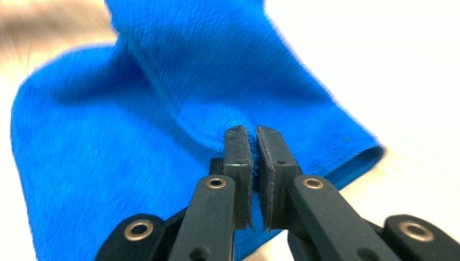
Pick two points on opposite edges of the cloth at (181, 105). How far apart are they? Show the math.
Physical span ≈ 18.2 cm
Edges: (14, 154), (306, 70)
Apparent span = √((306 − 14)² + (154 − 70)²) = 304 px
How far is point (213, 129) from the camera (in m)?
0.131
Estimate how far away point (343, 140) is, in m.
0.119
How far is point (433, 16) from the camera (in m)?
0.211
